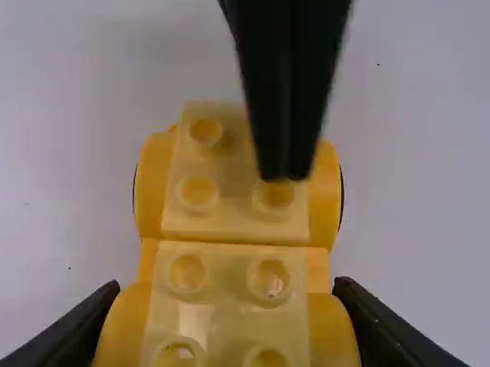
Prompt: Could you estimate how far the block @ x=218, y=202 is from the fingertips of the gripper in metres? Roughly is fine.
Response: 0.03

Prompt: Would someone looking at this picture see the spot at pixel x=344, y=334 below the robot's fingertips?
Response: yes

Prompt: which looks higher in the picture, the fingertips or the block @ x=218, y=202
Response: the block @ x=218, y=202

